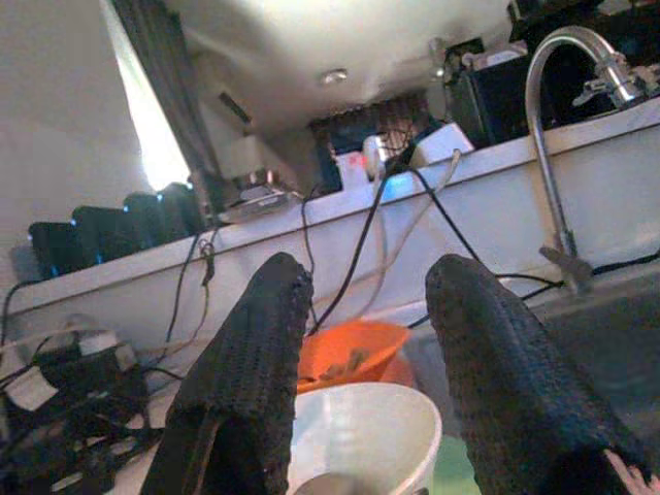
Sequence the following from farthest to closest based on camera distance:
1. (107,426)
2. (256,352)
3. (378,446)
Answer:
(107,426) > (378,446) > (256,352)

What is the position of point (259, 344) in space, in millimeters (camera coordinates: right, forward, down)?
(-12, 68, 16)

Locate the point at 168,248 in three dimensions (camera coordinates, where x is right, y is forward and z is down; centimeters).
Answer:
(-25.7, 64.6, -0.3)

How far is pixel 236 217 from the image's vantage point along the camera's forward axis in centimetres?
60.5

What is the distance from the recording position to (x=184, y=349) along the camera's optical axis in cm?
66.7

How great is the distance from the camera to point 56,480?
404 mm

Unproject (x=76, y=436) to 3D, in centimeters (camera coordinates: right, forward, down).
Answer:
(-26.5, 42.6, 19.2)

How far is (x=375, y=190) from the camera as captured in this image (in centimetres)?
59.6

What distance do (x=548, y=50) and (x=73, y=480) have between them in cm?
68.4

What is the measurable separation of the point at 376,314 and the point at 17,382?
0.50m

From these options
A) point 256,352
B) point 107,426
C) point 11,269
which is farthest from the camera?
point 11,269

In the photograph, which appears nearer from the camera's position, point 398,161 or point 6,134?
point 398,161

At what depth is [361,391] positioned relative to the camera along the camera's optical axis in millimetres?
289

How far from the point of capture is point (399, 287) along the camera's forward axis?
0.64 metres

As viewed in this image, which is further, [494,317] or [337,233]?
[337,233]

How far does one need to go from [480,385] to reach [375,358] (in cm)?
33.6

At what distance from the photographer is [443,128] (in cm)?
58.1

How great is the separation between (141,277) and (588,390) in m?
0.70

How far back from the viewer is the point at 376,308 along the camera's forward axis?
649mm

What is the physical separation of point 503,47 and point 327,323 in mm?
568

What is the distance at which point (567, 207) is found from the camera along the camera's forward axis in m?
0.62

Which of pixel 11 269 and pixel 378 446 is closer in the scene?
pixel 378 446

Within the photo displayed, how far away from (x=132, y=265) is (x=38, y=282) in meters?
0.18
